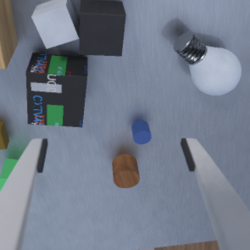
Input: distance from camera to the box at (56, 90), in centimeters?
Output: Its depth is about 31.4 cm.
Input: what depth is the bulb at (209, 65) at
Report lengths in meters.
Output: It's about 0.315 m away.
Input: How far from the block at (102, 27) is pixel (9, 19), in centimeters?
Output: They're about 9.7 cm apart.
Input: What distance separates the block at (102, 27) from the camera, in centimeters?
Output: 27.7 cm from the camera.
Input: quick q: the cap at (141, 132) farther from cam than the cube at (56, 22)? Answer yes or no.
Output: yes
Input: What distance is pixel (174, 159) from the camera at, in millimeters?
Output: 468 mm.
